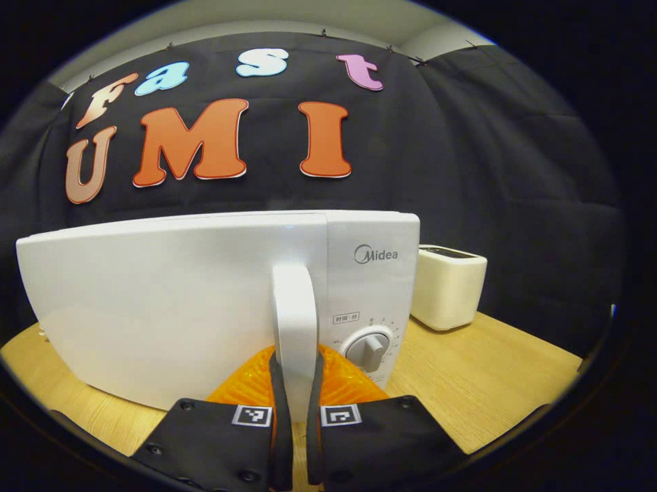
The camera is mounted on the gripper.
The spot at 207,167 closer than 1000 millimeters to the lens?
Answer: yes
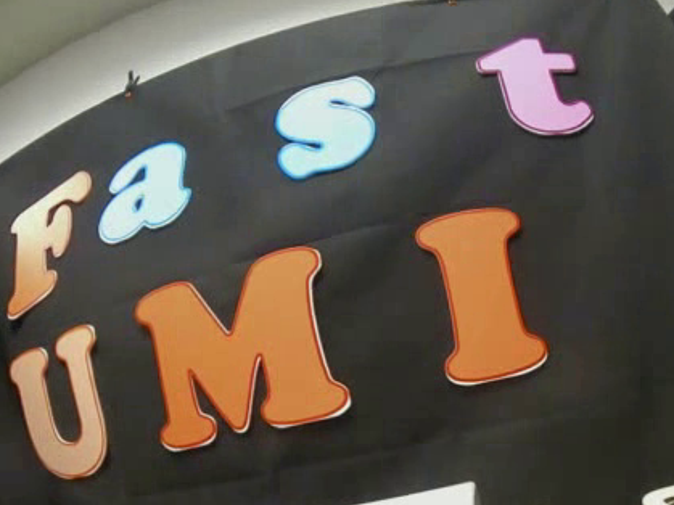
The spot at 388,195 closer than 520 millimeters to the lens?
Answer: no
